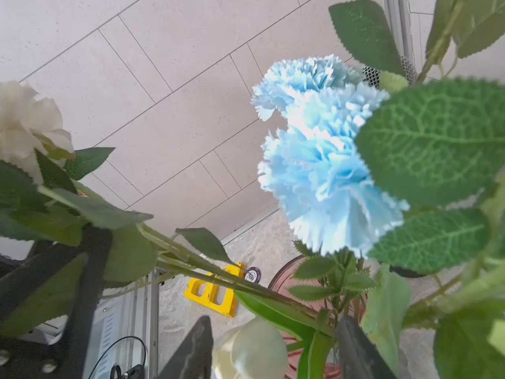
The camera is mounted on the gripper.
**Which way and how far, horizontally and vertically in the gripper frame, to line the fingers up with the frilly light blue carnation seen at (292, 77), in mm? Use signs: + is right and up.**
(9, 62)

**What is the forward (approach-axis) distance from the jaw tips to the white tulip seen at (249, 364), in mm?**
20

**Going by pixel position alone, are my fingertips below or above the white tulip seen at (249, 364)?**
above

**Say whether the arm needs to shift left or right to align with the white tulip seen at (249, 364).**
left

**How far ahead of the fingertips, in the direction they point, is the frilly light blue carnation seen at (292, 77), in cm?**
10.8

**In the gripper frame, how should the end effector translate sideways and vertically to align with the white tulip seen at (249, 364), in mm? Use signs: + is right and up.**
(-14, -57)

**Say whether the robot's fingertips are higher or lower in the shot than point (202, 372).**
higher

